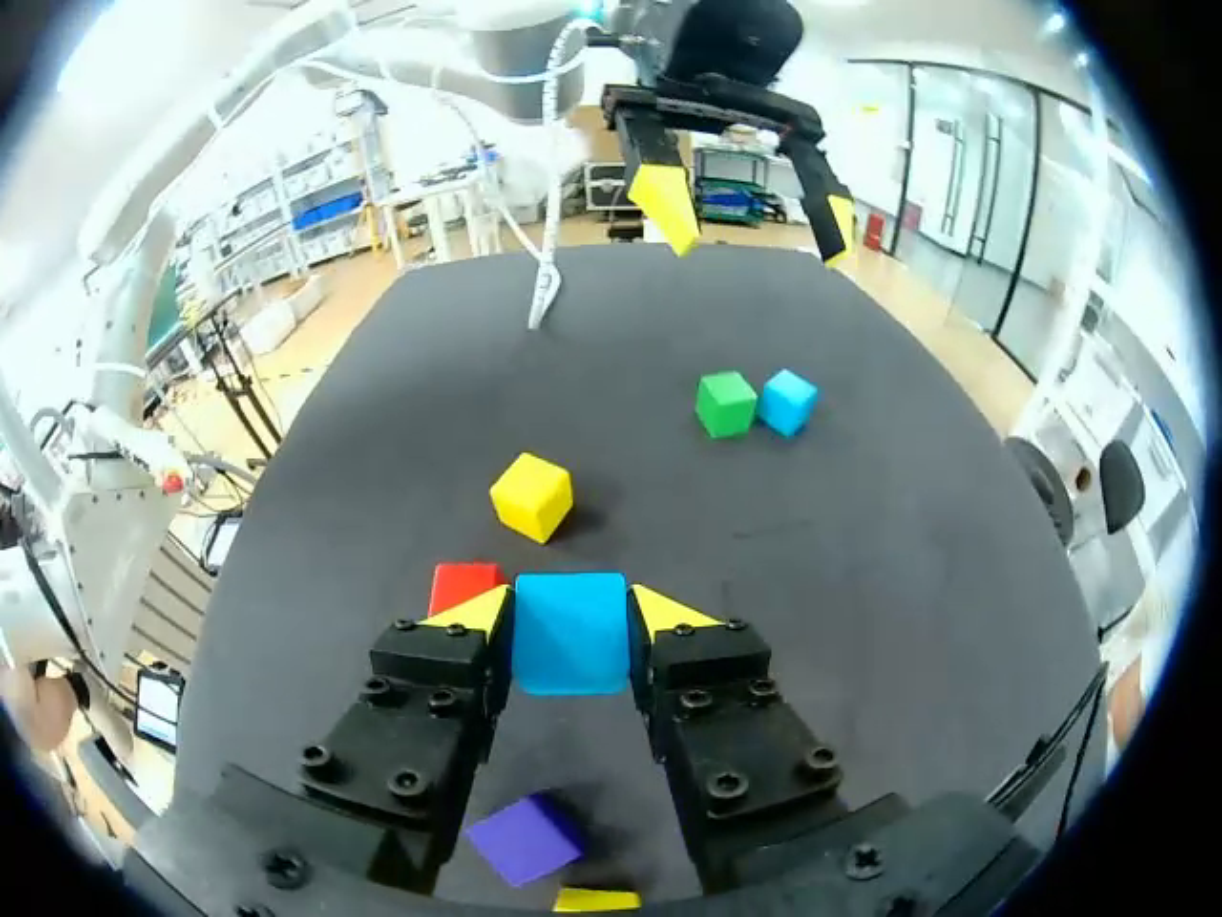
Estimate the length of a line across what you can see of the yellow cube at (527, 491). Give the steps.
Physical size ≈ 3.8 cm
Edges: (503, 474), (562, 516)
Apparent size = √((562 − 503)² + (516 − 474)²) = 72 px
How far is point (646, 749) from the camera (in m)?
0.132
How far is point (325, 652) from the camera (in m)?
0.161
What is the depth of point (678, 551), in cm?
20.3
